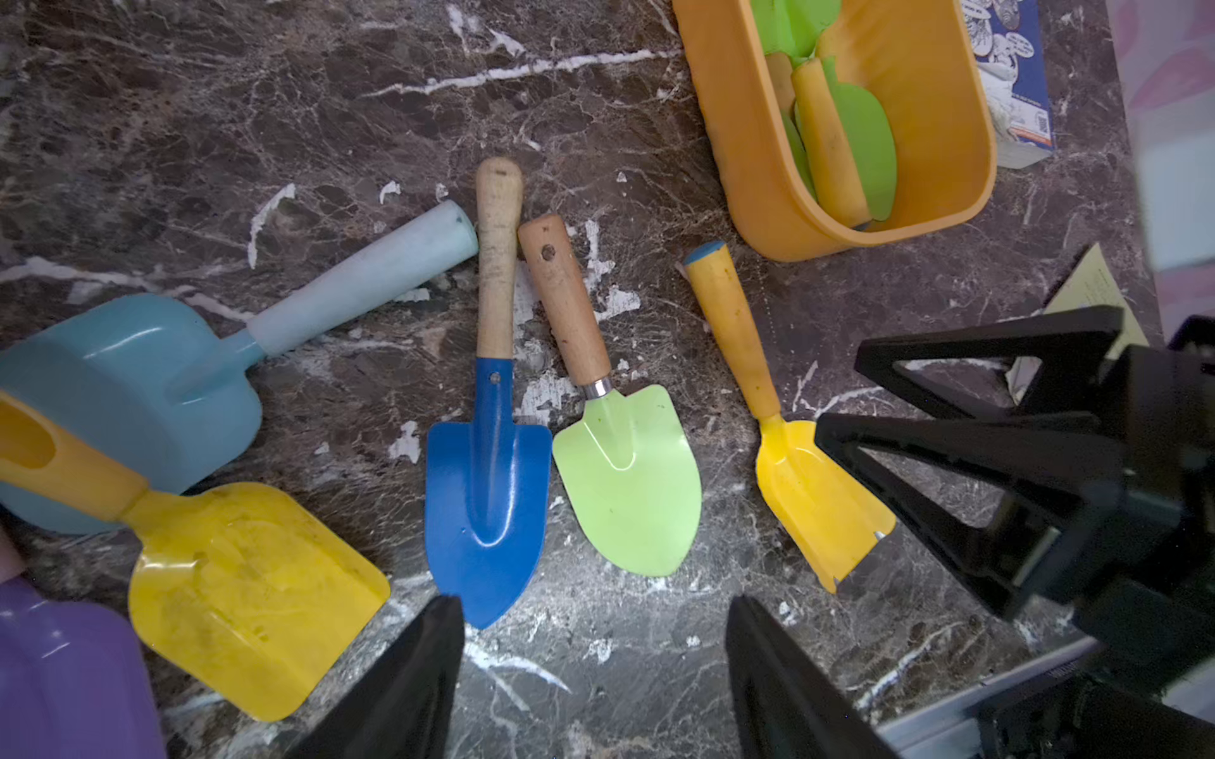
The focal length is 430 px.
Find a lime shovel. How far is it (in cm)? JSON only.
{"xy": [626, 465], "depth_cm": 23.6}
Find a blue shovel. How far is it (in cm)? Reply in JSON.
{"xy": [487, 460], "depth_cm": 21.1}
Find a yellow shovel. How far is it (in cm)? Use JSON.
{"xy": [833, 517], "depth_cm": 26.1}
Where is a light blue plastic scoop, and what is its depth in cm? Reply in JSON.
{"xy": [133, 375], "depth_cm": 17.2}
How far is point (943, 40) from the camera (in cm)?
26.6
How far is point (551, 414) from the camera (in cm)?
23.2
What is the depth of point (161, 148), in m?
0.19
